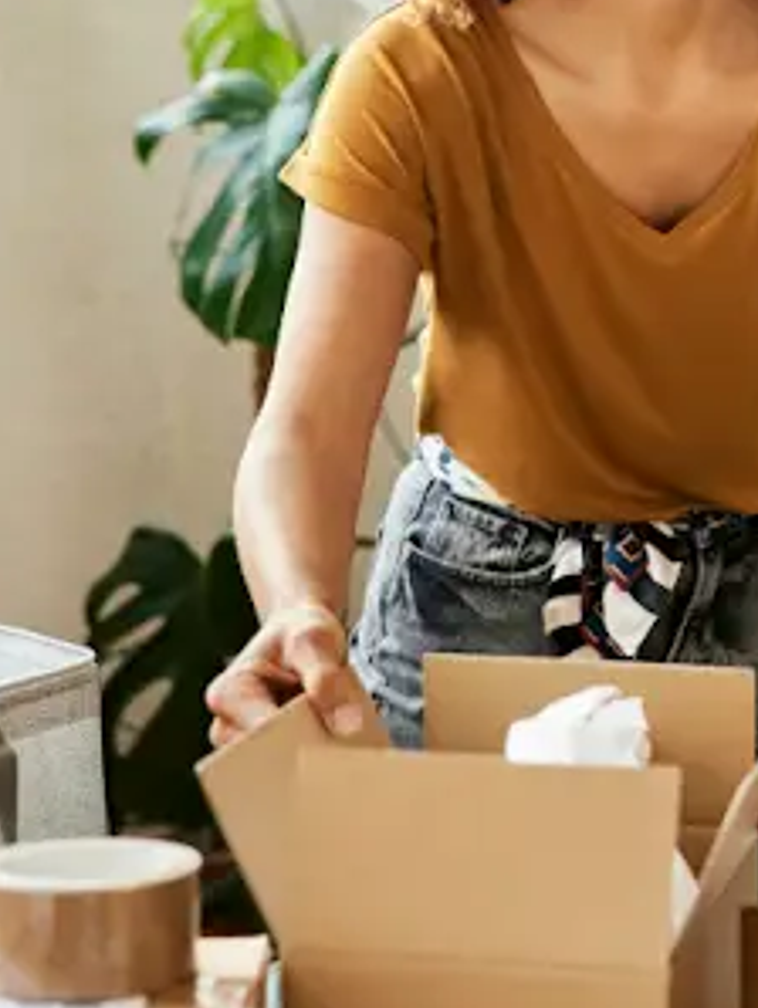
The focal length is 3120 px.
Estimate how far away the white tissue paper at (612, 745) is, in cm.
139.2
